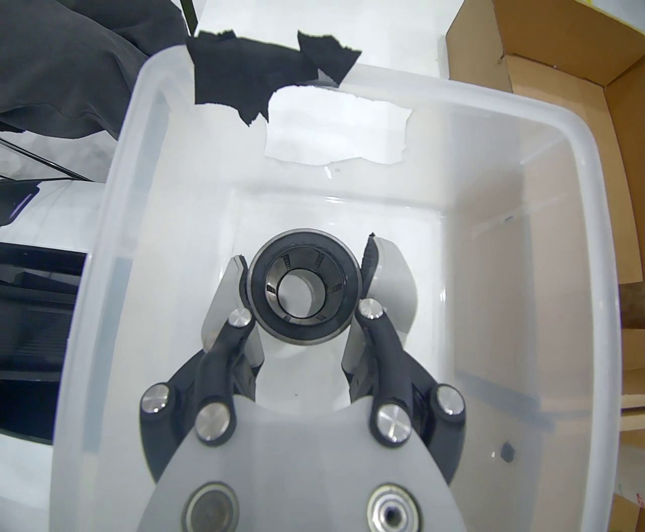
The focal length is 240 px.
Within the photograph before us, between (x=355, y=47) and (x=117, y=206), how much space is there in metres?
0.254

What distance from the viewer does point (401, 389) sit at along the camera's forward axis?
0.212ft

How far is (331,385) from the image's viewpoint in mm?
164

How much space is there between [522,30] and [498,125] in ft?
0.707

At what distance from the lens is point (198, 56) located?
92mm

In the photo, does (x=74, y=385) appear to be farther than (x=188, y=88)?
No

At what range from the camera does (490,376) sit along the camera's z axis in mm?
133

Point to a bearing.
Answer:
(306, 287)

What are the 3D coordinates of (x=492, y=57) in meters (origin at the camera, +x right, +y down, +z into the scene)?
(0.126, -0.140, 0.156)

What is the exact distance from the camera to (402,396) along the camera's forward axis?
0.206 feet

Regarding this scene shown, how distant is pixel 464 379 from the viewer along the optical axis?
15.4 cm

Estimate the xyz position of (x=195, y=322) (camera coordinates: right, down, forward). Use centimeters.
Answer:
(-8.1, 4.6, 16.3)

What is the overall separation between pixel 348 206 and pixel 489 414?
16.1cm

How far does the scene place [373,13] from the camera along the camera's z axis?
0.231 meters

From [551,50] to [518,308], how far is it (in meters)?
0.289

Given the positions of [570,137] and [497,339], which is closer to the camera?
[570,137]

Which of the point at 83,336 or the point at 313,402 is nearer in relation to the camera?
the point at 83,336

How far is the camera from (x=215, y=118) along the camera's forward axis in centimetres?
12.1
